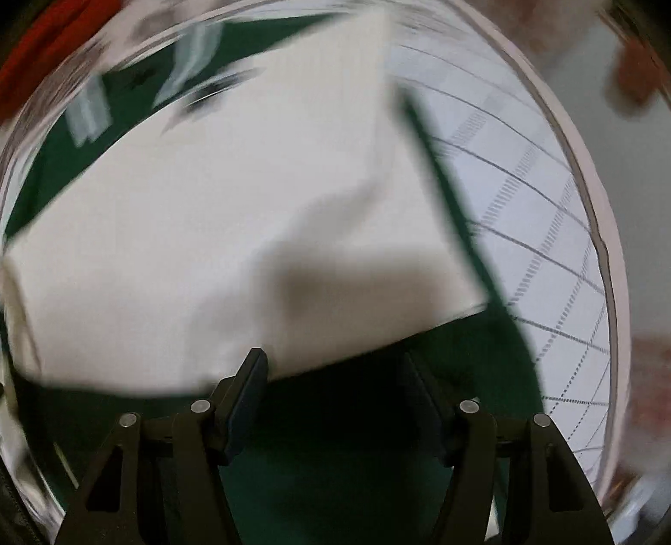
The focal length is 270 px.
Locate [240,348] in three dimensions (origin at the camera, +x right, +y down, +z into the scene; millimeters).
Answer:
(-39, 31, 103)

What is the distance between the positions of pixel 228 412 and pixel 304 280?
58mm

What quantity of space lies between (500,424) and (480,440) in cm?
1.5

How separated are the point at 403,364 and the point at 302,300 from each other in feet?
0.15

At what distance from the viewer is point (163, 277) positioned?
10.5 centimetres

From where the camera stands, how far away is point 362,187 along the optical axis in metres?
0.11

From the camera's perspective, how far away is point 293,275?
0.10 metres

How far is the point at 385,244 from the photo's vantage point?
105 mm

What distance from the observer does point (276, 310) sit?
0.10 meters

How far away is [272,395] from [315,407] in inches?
0.72

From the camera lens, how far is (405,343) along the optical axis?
0.328ft

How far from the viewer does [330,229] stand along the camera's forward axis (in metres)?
0.11

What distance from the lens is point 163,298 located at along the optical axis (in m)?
0.10

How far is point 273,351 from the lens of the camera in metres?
0.10

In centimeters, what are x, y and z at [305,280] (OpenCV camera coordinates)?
(-1.2, 0.3, 10.5)

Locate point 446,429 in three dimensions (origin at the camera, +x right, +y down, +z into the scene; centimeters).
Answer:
(3.2, 4.3, 6.0)

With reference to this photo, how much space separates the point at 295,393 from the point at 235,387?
29 millimetres
